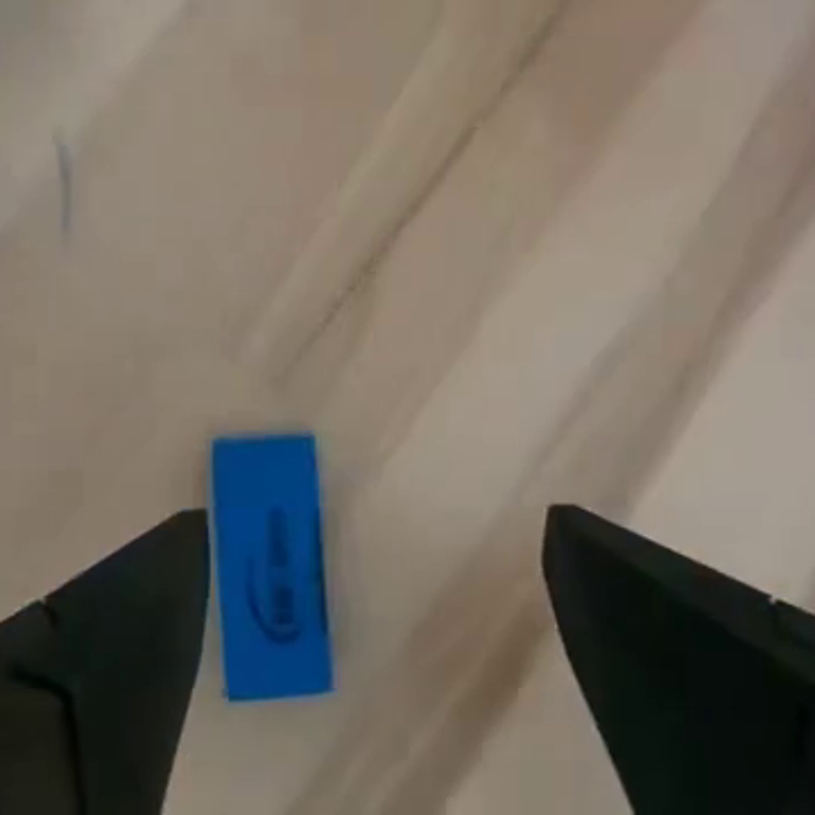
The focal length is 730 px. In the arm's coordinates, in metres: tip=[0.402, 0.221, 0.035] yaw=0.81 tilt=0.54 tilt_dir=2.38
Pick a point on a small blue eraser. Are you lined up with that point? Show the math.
Small blue eraser: at (263, 465)
Spot straight below the gripper: (357, 538)
Gap right in the picture ≈ -0.018 m
Gap up in the picture ≈ 0.013 m
Picture right, in the arm's axes = (cos(yaw), sin(yaw)) = (cos(0.81), sin(0.81)) = (0.689, 0.724)
Picture up, in the arm's axes = (-sin(yaw), cos(yaw)) = (-0.724, 0.689)
Move = gap right · picture right + gap up · picture up = -0.018 · (0.689, 0.724) + 0.013 · (-0.724, 0.689) = (-0.022, -0.004) m
Target = tip + move = (0.402, 0.221) + (-0.022, -0.004) = (0.380, 0.217) m
Distance to move = √((-0.022)² + (-0.004)²) = 0.022 m
Lined up (within 0.02 m)? 0.022 ≥ 0.02, so no
